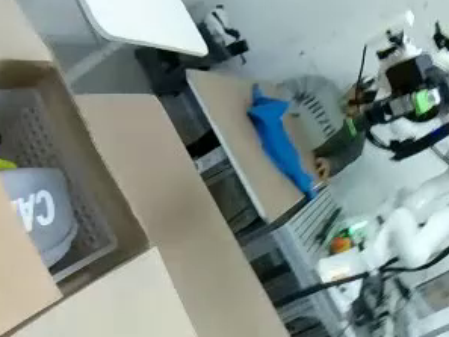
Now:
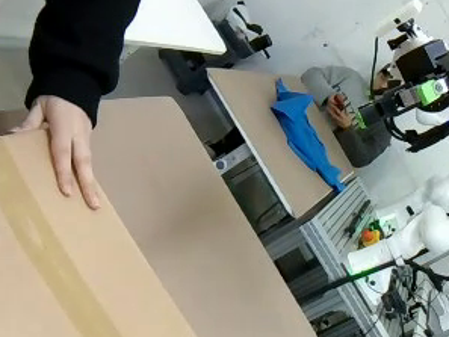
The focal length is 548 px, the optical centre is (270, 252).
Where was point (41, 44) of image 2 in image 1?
moved
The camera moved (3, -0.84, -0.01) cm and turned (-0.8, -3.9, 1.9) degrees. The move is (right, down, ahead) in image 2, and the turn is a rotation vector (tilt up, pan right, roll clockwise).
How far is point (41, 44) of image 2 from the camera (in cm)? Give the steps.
In image 1: it moved, so can't triangulate
Depth ≈ 54.9 cm
